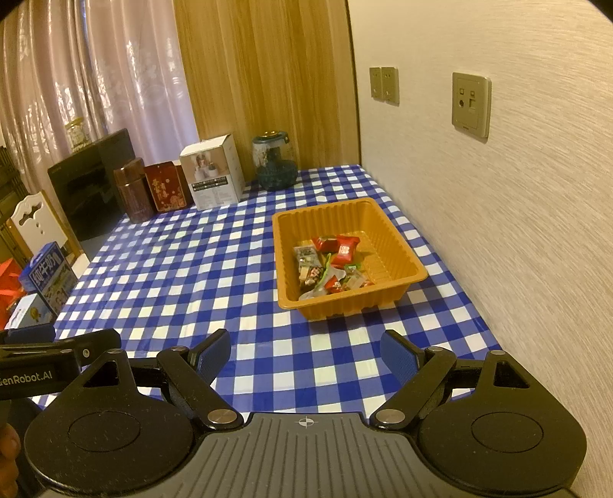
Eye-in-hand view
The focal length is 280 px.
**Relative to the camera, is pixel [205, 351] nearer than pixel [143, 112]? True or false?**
true

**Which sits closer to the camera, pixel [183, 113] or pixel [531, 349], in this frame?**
pixel [531, 349]

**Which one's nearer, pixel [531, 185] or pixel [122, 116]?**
pixel [531, 185]

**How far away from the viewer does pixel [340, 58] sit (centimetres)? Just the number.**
70.8

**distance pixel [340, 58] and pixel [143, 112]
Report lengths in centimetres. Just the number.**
134.7

